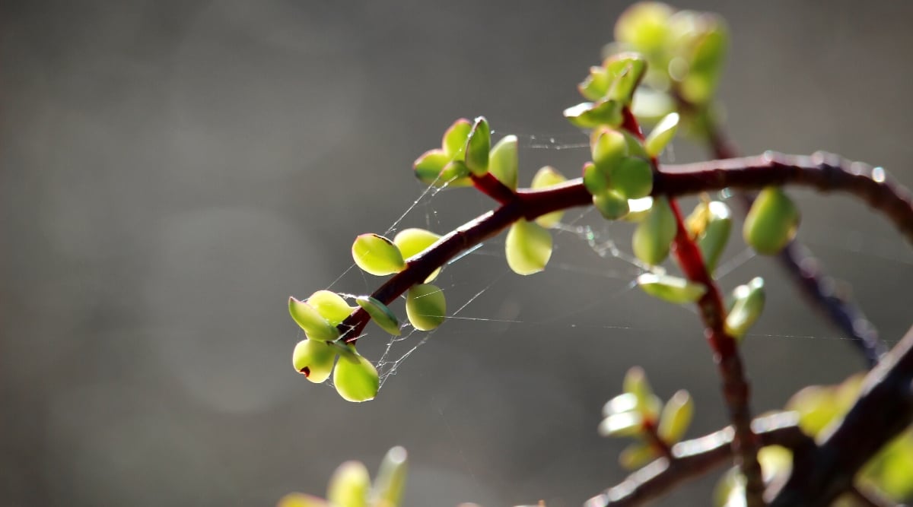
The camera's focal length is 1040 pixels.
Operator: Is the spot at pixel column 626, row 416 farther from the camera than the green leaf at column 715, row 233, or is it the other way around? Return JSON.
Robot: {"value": "spot at pixel column 626, row 416"}
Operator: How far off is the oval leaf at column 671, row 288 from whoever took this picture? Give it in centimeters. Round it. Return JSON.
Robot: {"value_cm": 20}
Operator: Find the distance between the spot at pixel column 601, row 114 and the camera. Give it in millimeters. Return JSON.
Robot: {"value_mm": 189}
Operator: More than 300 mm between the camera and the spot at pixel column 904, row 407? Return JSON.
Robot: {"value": false}
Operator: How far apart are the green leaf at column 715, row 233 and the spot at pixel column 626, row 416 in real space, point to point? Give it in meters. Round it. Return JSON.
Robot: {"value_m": 0.06}
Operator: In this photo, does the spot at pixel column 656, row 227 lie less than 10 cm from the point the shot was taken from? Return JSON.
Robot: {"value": false}
